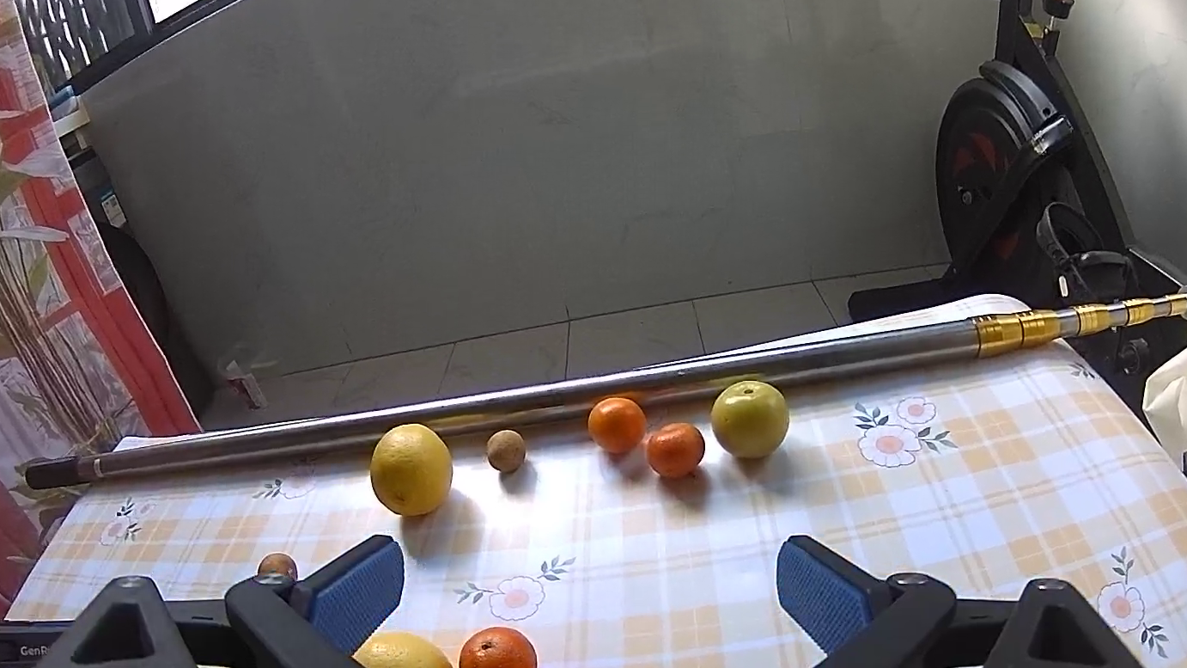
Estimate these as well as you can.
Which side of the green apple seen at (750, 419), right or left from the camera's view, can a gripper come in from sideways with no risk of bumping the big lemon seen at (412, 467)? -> right
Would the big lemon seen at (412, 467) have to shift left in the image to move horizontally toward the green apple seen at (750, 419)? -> no
